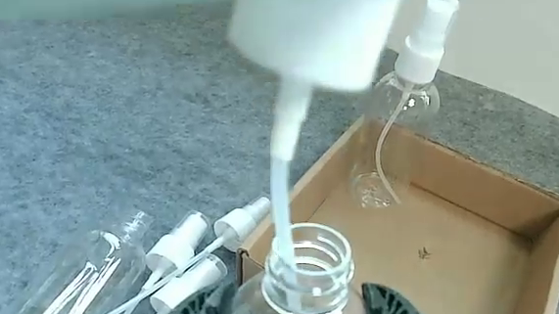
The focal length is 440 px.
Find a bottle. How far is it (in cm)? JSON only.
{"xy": [404, 100], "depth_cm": 25.2}
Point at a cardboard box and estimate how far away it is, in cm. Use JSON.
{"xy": [474, 246], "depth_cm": 30.0}
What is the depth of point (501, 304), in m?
0.271
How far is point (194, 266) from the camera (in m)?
0.252
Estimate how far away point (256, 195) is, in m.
0.310
